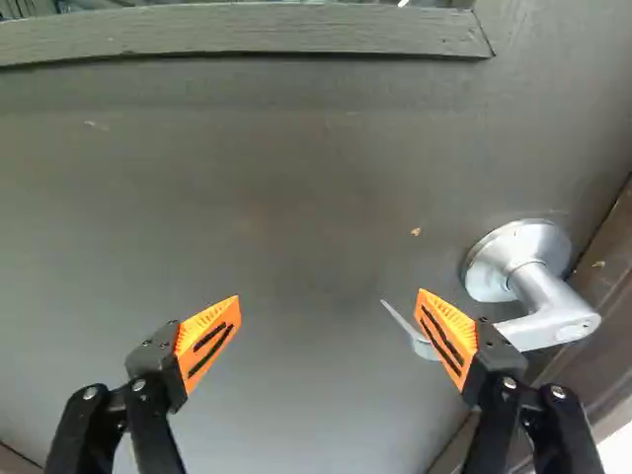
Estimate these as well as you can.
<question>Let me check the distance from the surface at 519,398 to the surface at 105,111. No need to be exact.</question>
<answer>27 centimetres</answer>
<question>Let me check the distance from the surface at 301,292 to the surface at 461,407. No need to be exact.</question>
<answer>32 centimetres</answer>
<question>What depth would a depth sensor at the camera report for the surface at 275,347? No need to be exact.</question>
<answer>26 centimetres</answer>
